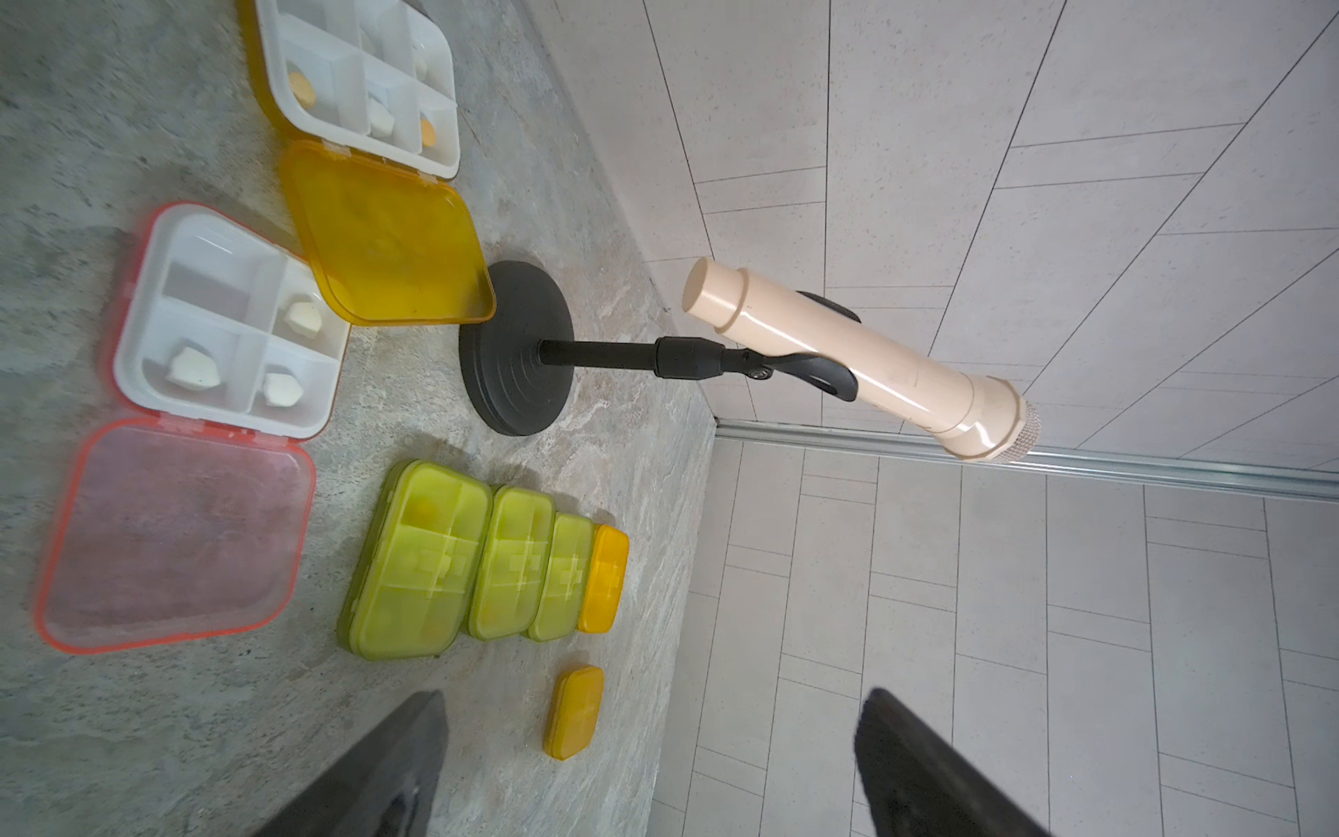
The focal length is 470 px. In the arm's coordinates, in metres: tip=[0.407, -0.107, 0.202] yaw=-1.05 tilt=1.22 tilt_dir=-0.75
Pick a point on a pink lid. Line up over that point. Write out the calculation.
Pink lid: pixel (174, 556)
Where the gripper would land: (149, 561)
Offset right in the image ≈ 0.007 m
Offset up in the image ≈ 0.000 m
Image right, in the arm's axes = (cos(yaw), sin(yaw)) = (cos(-1.05), sin(-1.05)) = (0.498, -0.867)
Image up, in the arm's axes = (-sin(yaw), cos(yaw)) = (0.867, 0.498)
Move = offset right × image right + offset up × image up = 0.007 × (0.498, -0.867) + 0.000 × (0.867, 0.498) = (0.003, -0.006) m
Target = tip + move = (0.407, -0.107) + (0.003, -0.006) = (0.410, -0.113) m
Length of the move = √(0.003² + (-0.006)²) = 0.007 m
Lined up before moving (within 0.02 m)? 0.007 < 0.02, so yes
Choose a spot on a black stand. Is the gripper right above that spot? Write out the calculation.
Black stand: pixel (523, 353)
Where the gripper would land: (149, 561)
Offset right in the image ≈ 0.183 m
Offset up in the image ≈ 0.063 m
Image right, in the arm's axes = (cos(yaw), sin(yaw)) = (cos(-1.05), sin(-1.05)) = (0.498, -0.867)
Image up, in the arm's axes = (-sin(yaw), cos(yaw)) = (0.867, 0.498)
Move = offset right × image right + offset up × image up = 0.183 × (0.498, -0.867) + 0.063 × (0.867, 0.498) = (0.146, -0.127) m
Target = tip + move = (0.407, -0.107) + (0.146, -0.127) = (0.553, -0.234) m
Length of the move = √(0.146² + (-0.127)²) = 0.194 m
Lined up (within 0.02 m)? 0.194 ≥ 0.02, so no
